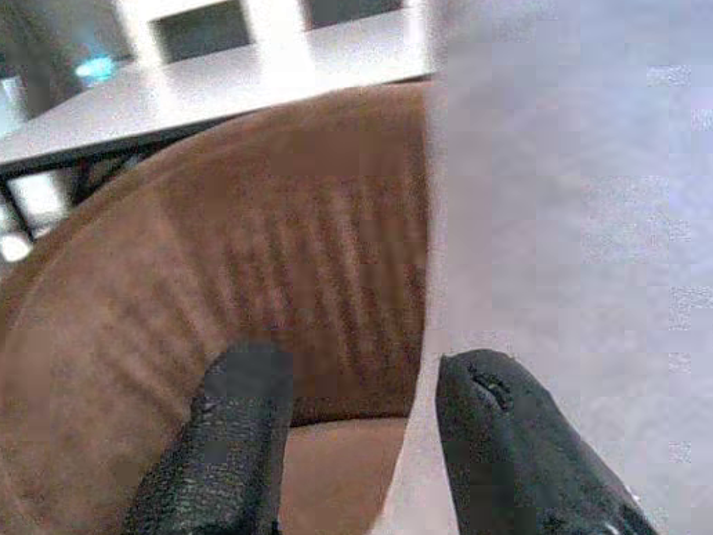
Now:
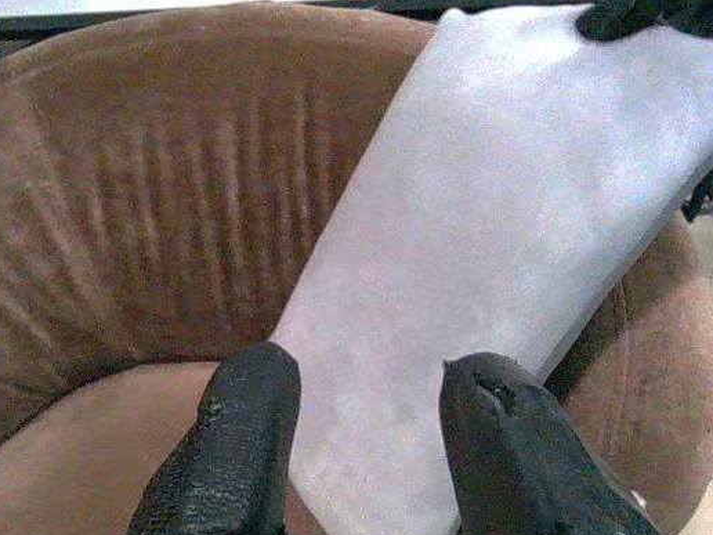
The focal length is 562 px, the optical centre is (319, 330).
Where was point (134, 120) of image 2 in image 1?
[254, 205]
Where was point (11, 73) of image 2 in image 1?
[145, 179]
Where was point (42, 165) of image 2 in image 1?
[176, 254]
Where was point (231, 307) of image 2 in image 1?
[357, 364]
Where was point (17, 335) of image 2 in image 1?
[163, 413]
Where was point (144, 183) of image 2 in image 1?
[267, 258]
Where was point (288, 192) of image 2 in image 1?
[402, 249]
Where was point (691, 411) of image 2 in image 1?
out of view
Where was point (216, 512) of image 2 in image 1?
on the gripper
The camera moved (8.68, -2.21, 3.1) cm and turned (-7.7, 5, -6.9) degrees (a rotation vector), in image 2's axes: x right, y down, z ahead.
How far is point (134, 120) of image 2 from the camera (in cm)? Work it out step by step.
Same point in image 1: (254, 205)
Lens distortion: small
Corrected for the turn = (254, 205) rotated by (7.7, -5, 6.9) degrees = (221, 110)
Parallax in x = 221 - 134 = 87 px
Pixels from centre = 221 - 319 = -98 px
Depth = (focal length * move right - pixels from centre * move ahead) / parallax = (562 * 8.68 - (-98) * 3.1) / 87 = (4878.16 - (-303.8)) / 87 = 5181.96 / 87 = 59.6 cm
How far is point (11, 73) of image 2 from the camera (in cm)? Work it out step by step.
Same point in image 1: (145, 179)
Lens distortion: small
Corrected for the turn = (145, 179) rotated by (7.7, -5, 6.9) degrees = (105, 63)
Parallax in x = 105 - 11 = 94 px
Pixels from centre = 105 - 319 = -214 px
Depth = (focal length * move right - pixels from centre * move ahead) / parallax = (562 * 8.68 - (-214) * 3.1) / 94 = (4878.16 - (-663.4)) / 94 = 5541.56 / 94 = 59.0 cm
